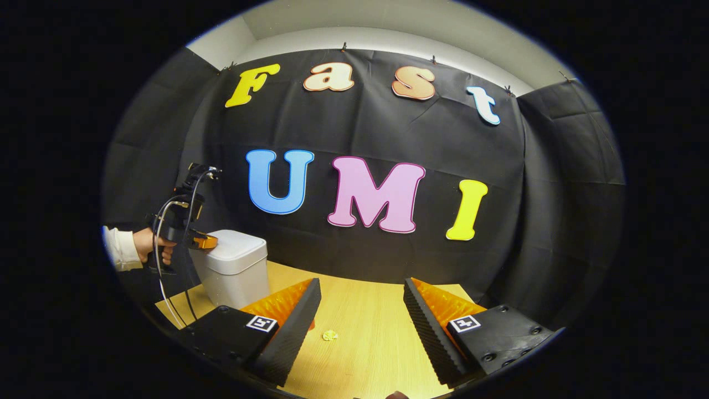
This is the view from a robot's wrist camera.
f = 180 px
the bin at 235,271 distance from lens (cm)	34
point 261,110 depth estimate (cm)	64
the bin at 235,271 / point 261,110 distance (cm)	78
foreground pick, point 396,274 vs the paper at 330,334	paper at 330,334
